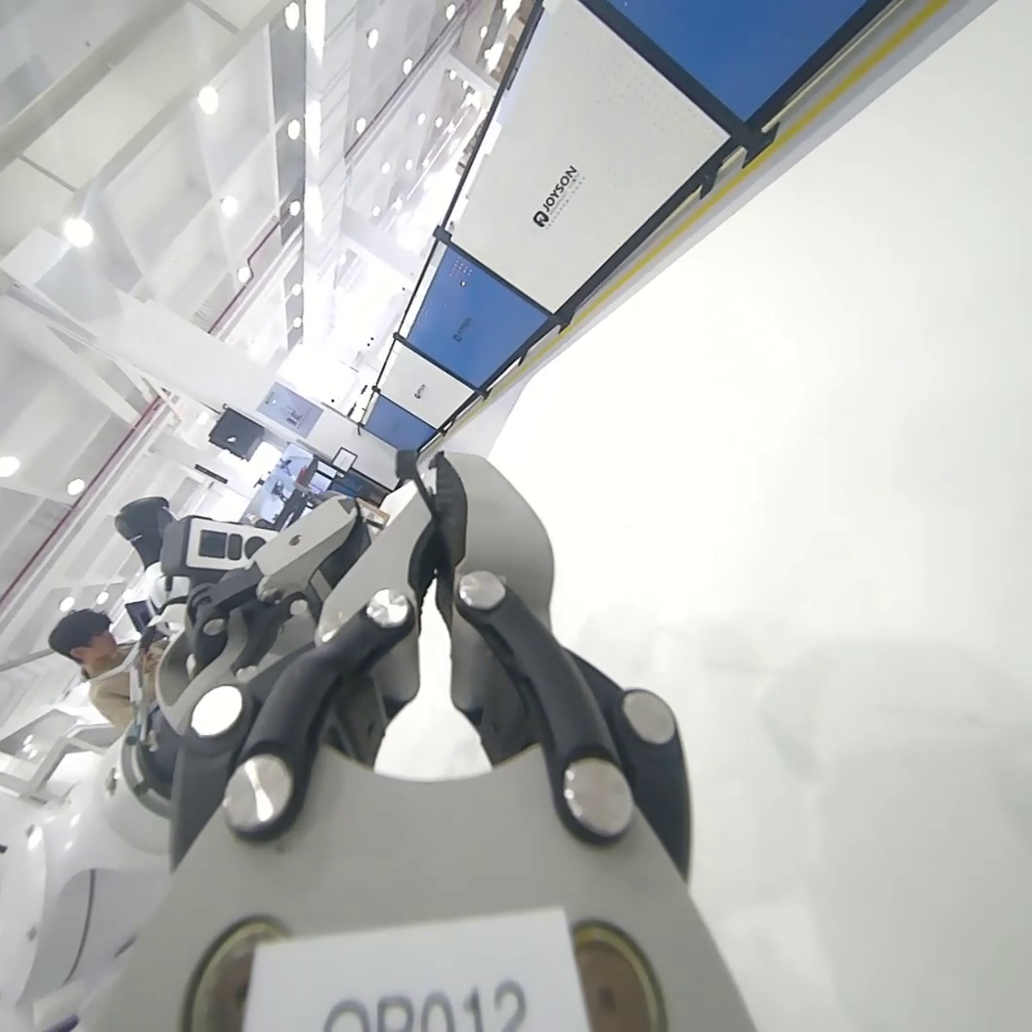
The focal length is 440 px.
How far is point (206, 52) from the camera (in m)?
3.048
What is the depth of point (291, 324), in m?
5.198
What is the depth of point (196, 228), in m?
3.784
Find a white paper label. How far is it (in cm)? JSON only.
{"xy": [503, 972], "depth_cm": 4.3}
